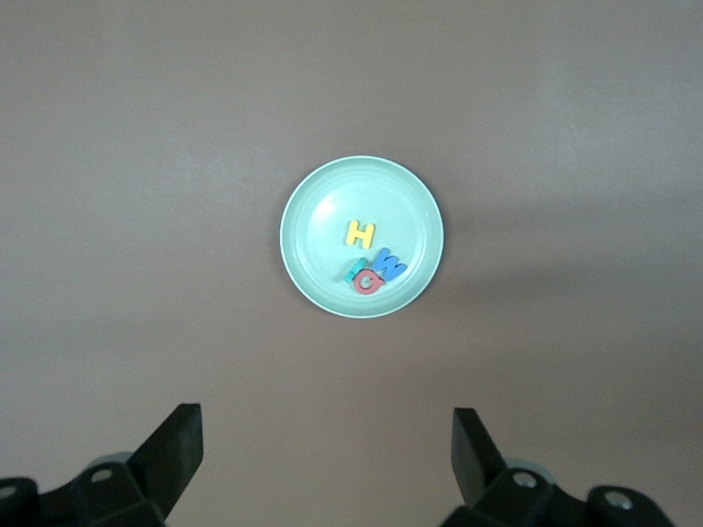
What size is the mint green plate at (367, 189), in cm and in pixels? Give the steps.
True span ≈ 19.9 cm
Edge pixels: (280, 237), (443, 237)
Span in pixels = 443 - 280 = 163 px
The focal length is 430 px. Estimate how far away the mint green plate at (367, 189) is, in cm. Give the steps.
Depth = focal length * true span / span in pixels = 430 * 19.9 / 163 = 52.5 cm
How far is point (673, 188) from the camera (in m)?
0.536
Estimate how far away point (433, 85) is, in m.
0.517
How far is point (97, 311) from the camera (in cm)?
56.2
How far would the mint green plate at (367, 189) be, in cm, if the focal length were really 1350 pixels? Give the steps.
Depth = focal length * true span / span in pixels = 1350 * 19.9 / 163 = 164.8 cm
